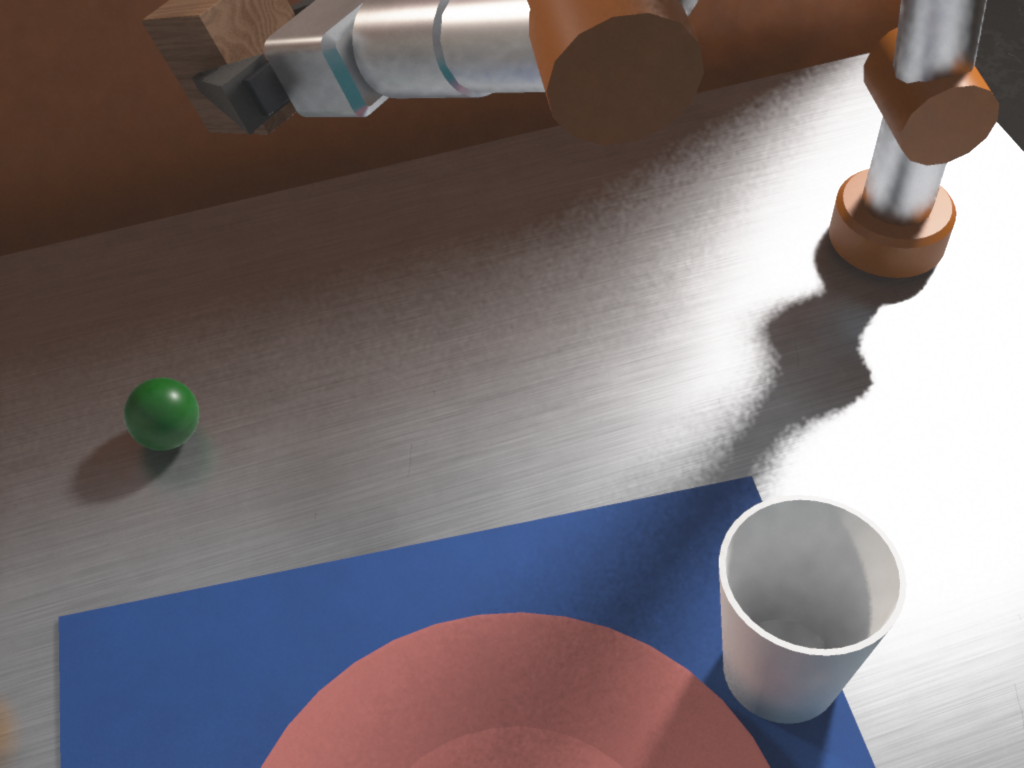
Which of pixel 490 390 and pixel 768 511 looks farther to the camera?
pixel 490 390

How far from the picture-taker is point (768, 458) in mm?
766

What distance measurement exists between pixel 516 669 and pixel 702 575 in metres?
0.12

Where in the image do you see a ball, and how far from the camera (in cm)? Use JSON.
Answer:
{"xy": [161, 414], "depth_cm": 74.6}

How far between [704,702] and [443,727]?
131 mm

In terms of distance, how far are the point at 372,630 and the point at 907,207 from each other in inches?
16.74

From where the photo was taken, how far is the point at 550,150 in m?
0.94

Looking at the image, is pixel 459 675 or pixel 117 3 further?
pixel 117 3

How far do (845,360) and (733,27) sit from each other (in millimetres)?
320

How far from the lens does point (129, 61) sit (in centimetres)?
85.0

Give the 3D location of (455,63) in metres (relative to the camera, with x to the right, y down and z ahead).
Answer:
(-0.023, -0.131, 0.532)

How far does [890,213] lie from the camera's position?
83.2 cm

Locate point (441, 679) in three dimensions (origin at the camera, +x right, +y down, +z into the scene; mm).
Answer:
(-36, 150, 663)

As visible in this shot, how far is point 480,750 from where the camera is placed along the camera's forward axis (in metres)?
0.65

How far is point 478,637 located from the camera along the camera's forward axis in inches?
26.47

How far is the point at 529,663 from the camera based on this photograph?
0.67 metres

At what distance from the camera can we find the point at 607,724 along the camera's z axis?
65.2 centimetres

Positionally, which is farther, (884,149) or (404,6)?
(884,149)
